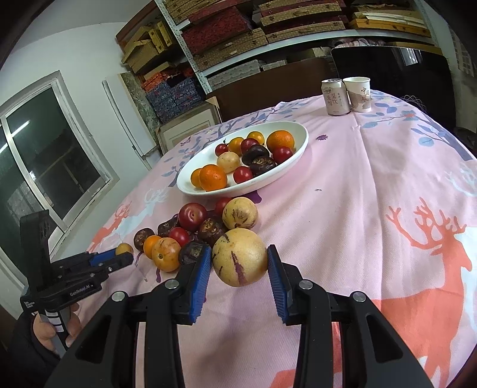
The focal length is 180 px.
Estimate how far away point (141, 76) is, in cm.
123.7
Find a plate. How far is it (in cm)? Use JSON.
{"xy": [206, 156], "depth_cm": 41.0}
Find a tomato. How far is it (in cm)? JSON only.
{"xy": [242, 174], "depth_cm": 26.0}
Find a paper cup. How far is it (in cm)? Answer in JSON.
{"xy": [358, 88], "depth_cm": 29.3}
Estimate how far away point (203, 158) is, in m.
0.408
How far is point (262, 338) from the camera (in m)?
0.113
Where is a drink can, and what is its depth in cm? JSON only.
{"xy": [333, 88], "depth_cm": 32.7}
